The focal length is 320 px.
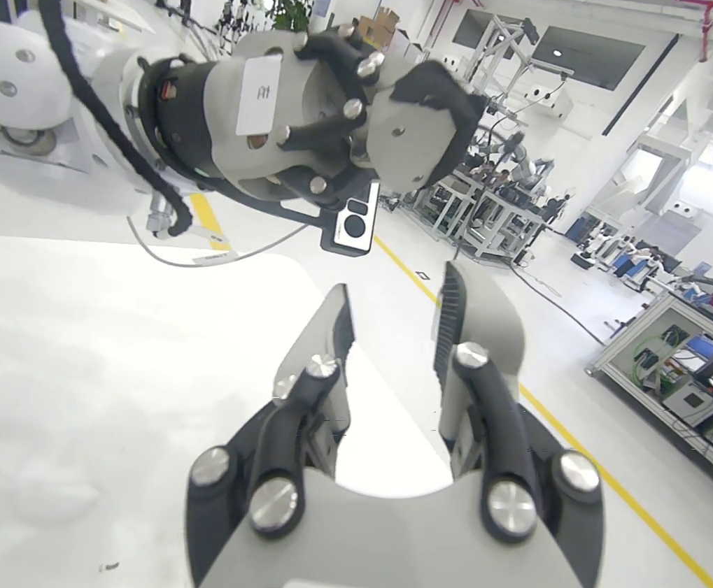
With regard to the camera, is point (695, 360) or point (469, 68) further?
point (469, 68)

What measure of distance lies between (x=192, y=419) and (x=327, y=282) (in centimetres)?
169.3

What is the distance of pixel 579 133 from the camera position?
5620 millimetres

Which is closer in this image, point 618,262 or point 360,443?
point 360,443

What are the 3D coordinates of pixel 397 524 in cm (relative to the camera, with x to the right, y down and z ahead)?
(0.8, 4.1, 5.6)

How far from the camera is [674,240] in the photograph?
16.888ft

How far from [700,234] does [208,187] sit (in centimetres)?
803.7

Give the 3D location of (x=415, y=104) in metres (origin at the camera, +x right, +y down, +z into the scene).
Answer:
(0.023, -0.071, 0.113)

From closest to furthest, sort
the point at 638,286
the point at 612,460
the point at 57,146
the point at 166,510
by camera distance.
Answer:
the point at 57,146 → the point at 166,510 → the point at 612,460 → the point at 638,286

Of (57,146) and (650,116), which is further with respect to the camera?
(650,116)

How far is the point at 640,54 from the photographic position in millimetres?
4856

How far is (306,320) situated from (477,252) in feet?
11.75

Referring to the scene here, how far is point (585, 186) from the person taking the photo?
5674 millimetres

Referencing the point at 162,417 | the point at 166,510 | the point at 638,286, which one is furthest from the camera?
the point at 638,286

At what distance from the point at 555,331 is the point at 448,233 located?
5.672 ft

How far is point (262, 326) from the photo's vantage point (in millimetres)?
580

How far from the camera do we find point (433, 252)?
3.49 meters

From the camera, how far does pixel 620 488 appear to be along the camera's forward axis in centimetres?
158.8

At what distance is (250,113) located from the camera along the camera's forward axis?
5.73 inches

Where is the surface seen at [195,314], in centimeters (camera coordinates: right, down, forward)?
(-25.4, 3.3, 54.1)

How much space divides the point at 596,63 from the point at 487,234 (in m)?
5.00

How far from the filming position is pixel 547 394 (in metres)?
2.06

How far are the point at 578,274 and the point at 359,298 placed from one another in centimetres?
536.9
